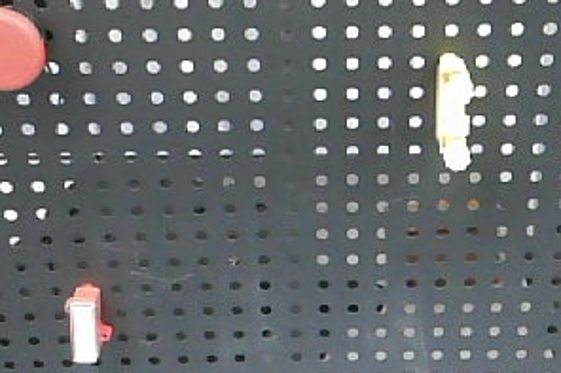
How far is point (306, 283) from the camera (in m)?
0.503
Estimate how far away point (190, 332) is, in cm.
51.4
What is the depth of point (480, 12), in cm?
43.9
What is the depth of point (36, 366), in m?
0.521
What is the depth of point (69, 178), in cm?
46.8
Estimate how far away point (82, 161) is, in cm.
46.3
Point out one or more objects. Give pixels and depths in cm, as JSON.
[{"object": "black perforated pegboard panel", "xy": [156, 142], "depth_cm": 46.2}]
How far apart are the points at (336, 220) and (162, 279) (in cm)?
9.9
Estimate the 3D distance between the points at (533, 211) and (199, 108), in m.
0.179
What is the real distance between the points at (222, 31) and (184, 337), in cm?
17.7
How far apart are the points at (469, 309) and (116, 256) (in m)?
0.191
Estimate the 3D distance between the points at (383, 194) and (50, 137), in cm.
16.9
